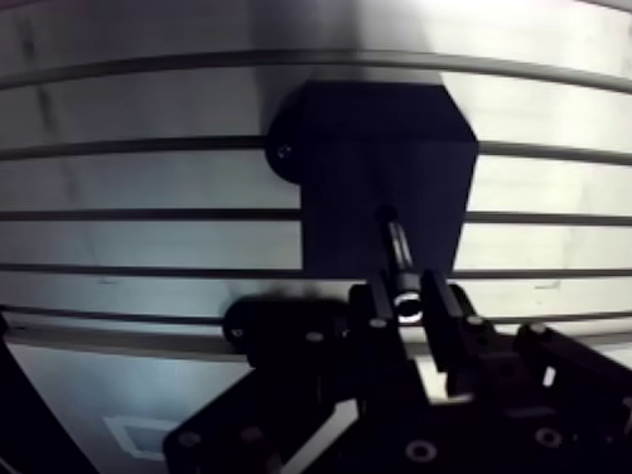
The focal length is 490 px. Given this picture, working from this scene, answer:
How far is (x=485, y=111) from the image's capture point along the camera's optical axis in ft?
0.83

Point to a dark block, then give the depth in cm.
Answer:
(381, 164), 19.7 cm

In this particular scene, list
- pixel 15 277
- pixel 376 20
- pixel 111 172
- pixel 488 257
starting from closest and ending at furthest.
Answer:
pixel 376 20 → pixel 111 172 → pixel 488 257 → pixel 15 277

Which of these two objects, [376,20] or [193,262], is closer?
[376,20]

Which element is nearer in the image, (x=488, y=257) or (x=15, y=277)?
(x=488, y=257)

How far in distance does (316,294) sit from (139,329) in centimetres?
15.1

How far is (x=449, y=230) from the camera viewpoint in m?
0.22

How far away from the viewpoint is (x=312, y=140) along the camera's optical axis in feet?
0.63

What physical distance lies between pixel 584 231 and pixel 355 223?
0.19 meters

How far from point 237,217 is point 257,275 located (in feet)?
0.17

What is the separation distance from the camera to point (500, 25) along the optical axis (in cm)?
22.2

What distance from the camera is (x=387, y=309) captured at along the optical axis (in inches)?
5.73

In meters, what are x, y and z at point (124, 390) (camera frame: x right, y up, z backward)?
(-0.176, -0.140, -0.403)

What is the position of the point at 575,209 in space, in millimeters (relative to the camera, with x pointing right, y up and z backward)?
(174, 19, -291)

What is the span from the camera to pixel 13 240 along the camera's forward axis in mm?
314

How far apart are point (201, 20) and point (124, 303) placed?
0.22 m

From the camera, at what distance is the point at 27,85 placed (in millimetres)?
242

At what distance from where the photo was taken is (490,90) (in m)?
0.24
